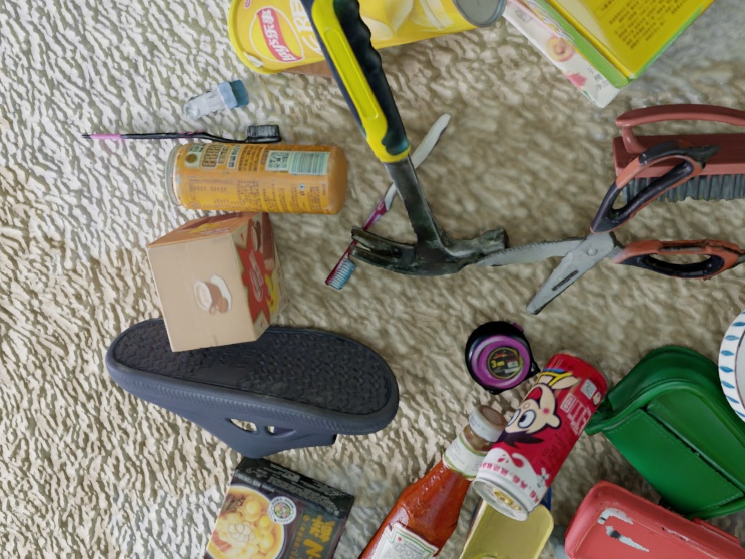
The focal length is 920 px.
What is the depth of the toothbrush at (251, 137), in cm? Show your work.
Opposite edges: (83, 134), (281, 134)
Physical size across the line of sight ~ 17.3 cm
Size in pixels = 281 - 83 = 198 px
Distance from the camera = focal length * physical size / size in pixels = 920 * 17.3 / 198 = 80.4 cm
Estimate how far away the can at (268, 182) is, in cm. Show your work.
Opposite edges: (166, 174), (348, 180)
Physical size across the line of sight ~ 15.4 cm
Size in pixels = sqrt((348 - 166)**2 + (180 - 174)**2) = 182 px
Distance from the camera = focal length * physical size / size in pixels = 920 * 15.4 / 182 = 77.8 cm
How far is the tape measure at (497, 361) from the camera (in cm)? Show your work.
Opposite edges: (484, 323), (510, 388)
Physical size across the line of sight ~ 6.0 cm
Size in pixels = sqrt((510 - 484)**2 + (388 - 323)**2) = 70 px
Distance from the camera = focal length * physical size / size in pixels = 920 * 6.0 / 70 = 78.9 cm
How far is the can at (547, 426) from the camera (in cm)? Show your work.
Opposite edges: (584, 360), (495, 508)
Physical size across the line of sight ~ 13.9 cm
Size in pixels = sqrt((584 - 495)**2 + (508 - 360)**2) = 173 px
Distance from the camera = focal length * physical size / size in pixels = 920 * 13.9 / 173 = 73.9 cm
